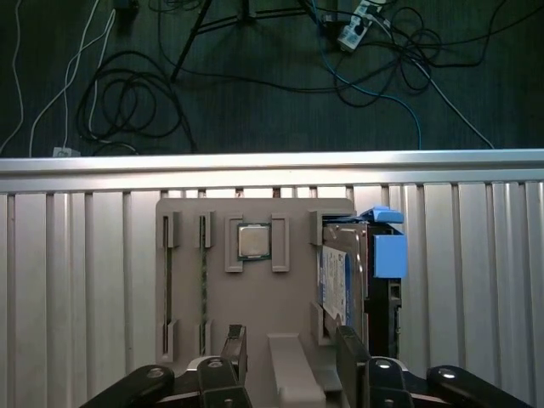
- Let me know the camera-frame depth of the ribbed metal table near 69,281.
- The camera is 348 mm from the ribbed metal table near 69,281.
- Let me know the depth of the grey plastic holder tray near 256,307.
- The camera is 348 mm from the grey plastic holder tray near 256,307.
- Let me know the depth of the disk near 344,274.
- The camera is 251 mm from the disk near 344,274.
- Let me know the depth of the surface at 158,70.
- The camera is 1213 mm from the surface at 158,70.
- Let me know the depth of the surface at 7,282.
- The camera is 343 mm from the surface at 7,282.
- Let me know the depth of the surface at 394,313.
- The camera is 207 mm from the surface at 394,313.
